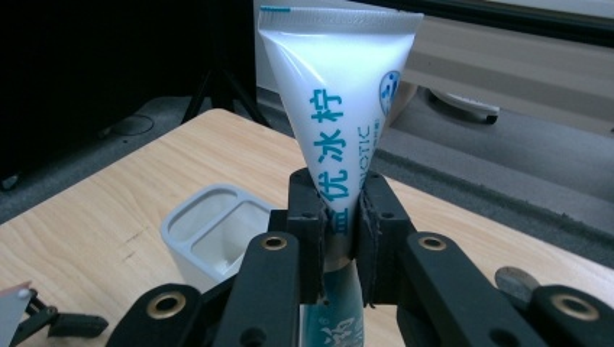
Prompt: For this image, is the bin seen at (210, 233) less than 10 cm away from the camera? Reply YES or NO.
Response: NO

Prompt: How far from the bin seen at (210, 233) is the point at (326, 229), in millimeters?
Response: Estimated: 191 mm.

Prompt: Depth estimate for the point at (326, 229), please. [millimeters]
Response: It's roughly 90 mm from the lens.

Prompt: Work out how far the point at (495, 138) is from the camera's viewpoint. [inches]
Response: Looks like 63.1 in.

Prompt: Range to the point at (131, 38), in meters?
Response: Somewhere near 1.346 m.

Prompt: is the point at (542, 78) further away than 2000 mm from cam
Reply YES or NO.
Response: NO

